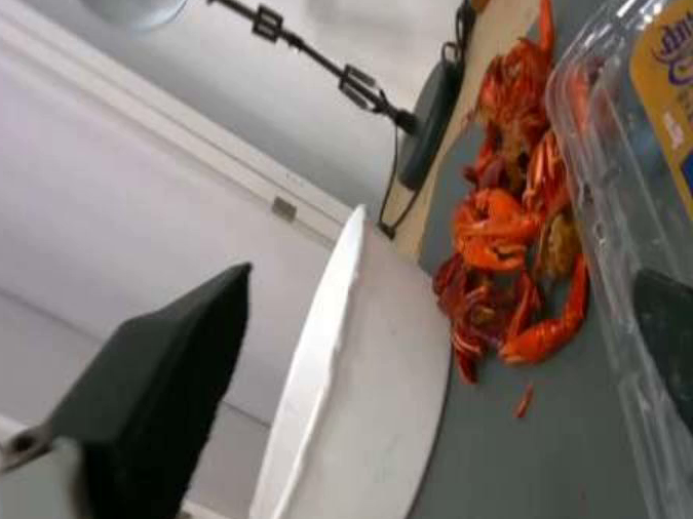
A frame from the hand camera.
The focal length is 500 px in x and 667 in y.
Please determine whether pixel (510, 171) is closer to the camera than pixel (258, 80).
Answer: Yes
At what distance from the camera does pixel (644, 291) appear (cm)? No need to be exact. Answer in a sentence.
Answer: Its depth is about 11cm.
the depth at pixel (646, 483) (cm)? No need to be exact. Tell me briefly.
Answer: About 17cm from the camera.
